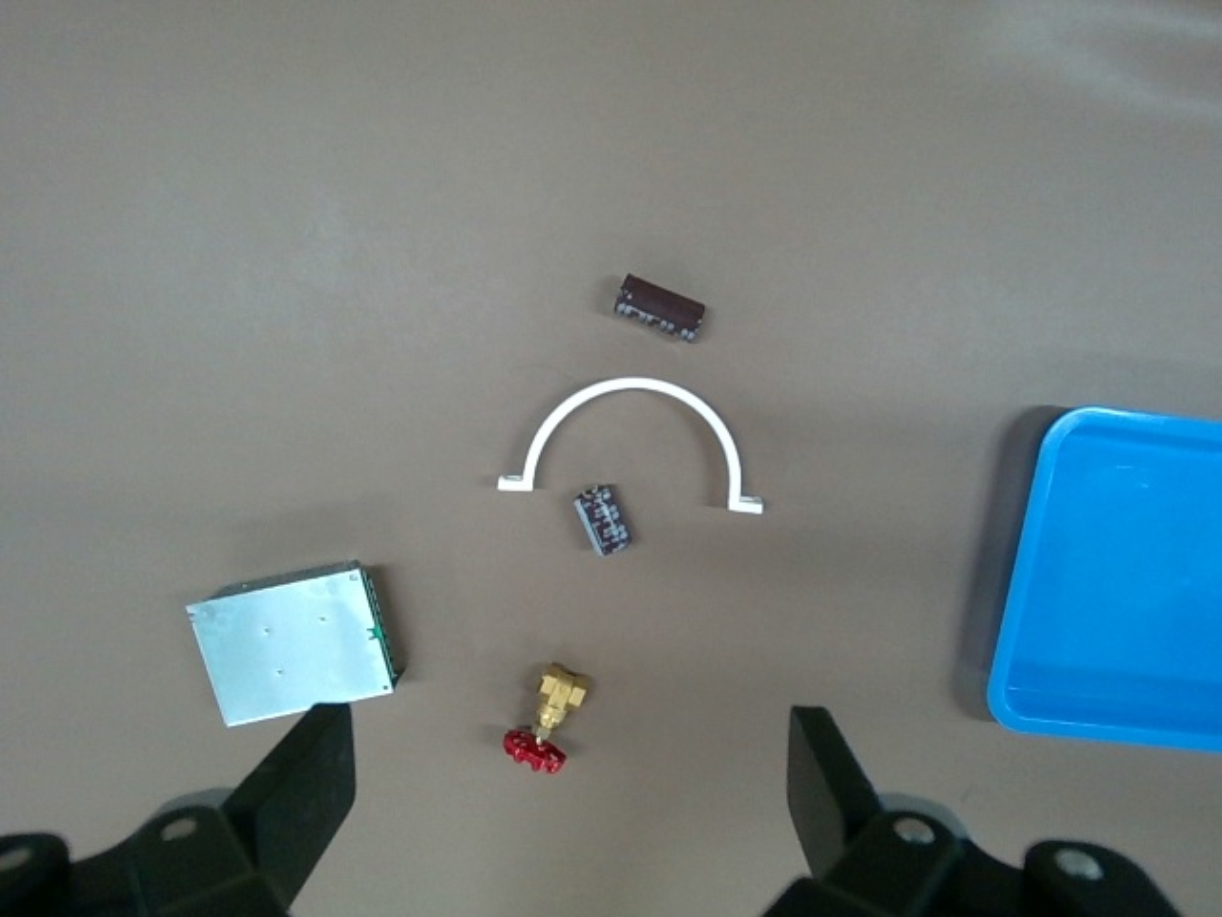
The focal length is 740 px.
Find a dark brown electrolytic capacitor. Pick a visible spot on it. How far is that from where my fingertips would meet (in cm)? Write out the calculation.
Where the fingertips would meet: pixel (570, 746), depth ≈ 16.4 cm
Dark brown electrolytic capacitor: pixel (659, 308), depth ≈ 52.7 cm
Ahead = object depth - fingertip depth = 52.7 - 16.4 = 36.3 cm
Right of the fingertips ≈ 4.1 cm
Down from the fingertips ≈ -17.5 cm
Straight-line distance = sqrt(ahead^2 + right^2 + down^2) = sqrt(36.3^2 + 4.1^2 + (-17.5)^2) = 40.5 cm
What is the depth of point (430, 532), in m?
0.572
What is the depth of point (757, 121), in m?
0.536
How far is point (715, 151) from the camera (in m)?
0.538
